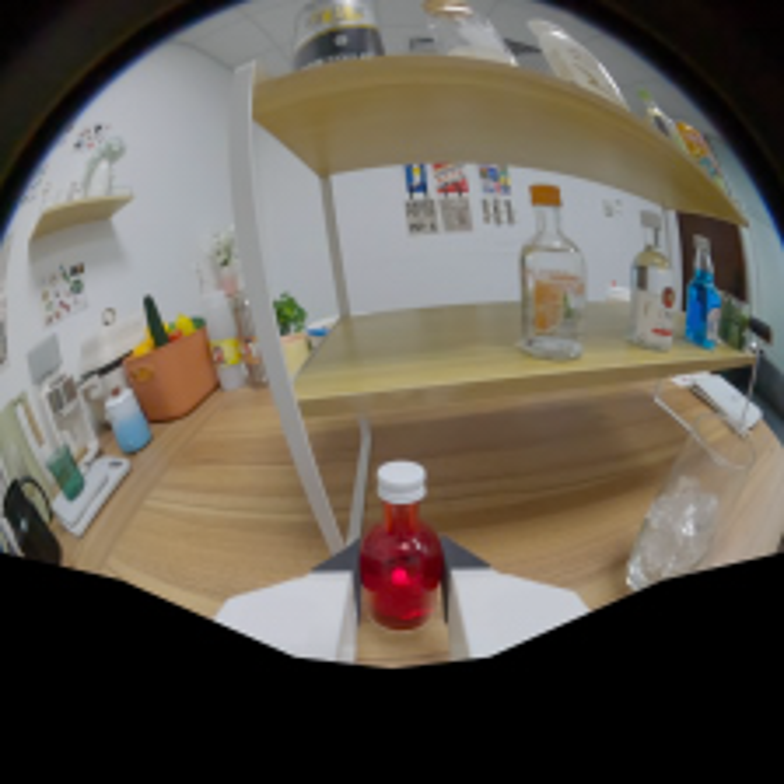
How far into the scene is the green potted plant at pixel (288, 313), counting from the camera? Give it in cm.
approx. 127.1 centimeters

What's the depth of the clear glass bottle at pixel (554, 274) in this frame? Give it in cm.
approx. 12.9 centimeters

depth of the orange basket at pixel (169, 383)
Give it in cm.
approx. 47.1 centimeters

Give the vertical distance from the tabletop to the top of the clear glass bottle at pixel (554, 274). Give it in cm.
approx. 24.9 centimeters

